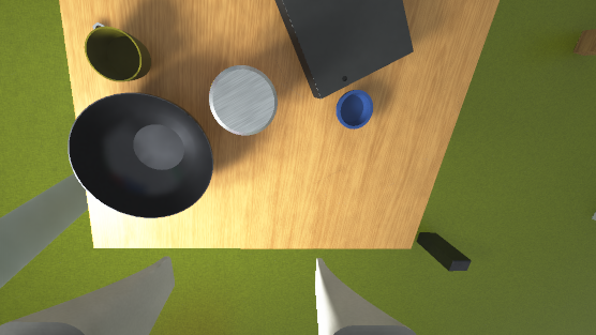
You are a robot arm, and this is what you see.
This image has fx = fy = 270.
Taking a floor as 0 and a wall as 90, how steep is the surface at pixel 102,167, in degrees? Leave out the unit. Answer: 55
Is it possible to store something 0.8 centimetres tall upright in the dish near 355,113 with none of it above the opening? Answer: Yes
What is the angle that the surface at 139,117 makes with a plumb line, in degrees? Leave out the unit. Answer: 55
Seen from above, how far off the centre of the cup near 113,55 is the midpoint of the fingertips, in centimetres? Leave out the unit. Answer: 16.0
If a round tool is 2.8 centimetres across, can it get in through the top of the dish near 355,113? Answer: Yes
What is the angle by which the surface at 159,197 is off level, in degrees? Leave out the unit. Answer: 54
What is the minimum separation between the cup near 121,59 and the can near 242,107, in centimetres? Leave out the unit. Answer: 8.1
